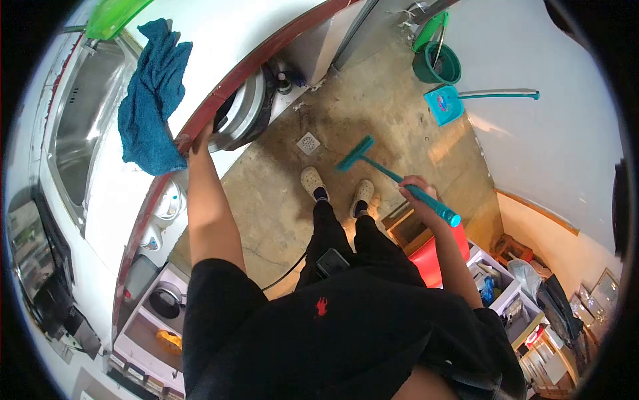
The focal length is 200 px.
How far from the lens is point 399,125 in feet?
3.649

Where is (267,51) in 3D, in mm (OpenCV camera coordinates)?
(-74, -238, 226)

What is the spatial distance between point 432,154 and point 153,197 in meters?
1.470

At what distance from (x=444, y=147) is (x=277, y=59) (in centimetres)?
125.0

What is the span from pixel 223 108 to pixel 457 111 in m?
1.474

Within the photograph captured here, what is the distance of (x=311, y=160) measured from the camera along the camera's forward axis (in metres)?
1.132

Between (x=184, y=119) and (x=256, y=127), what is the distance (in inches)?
19.22

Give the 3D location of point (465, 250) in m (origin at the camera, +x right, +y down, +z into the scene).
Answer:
(0.758, 0.200, 0.832)

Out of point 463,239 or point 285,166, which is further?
point 285,166

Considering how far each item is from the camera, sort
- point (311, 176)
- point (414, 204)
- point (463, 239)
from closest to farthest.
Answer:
point (414, 204)
point (463, 239)
point (311, 176)

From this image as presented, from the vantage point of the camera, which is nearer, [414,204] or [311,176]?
[414,204]

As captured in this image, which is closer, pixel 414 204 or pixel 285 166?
pixel 414 204

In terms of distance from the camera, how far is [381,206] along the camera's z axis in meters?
1.296

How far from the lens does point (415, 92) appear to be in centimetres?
104.6

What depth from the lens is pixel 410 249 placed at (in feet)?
3.107

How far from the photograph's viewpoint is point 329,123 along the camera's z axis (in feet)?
3.562

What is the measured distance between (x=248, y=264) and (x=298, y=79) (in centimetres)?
123.1

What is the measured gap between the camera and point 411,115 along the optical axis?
109.8 cm

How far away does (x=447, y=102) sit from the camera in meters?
1.058

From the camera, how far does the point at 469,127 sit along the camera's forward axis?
1.170m

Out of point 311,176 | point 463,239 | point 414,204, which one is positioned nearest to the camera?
point 414,204

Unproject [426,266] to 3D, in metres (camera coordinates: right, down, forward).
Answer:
(0.464, 0.233, 0.758)

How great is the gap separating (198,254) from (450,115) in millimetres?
1571
